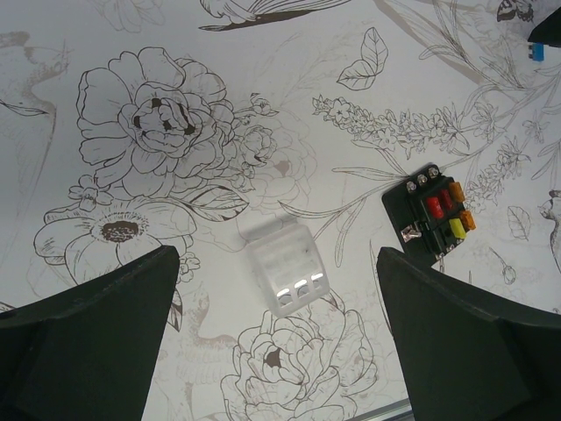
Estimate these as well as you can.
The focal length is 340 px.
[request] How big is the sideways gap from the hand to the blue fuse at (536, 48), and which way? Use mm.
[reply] 294 millimetres to the right.
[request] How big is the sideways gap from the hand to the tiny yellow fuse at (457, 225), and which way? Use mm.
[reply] 165 millimetres to the right.
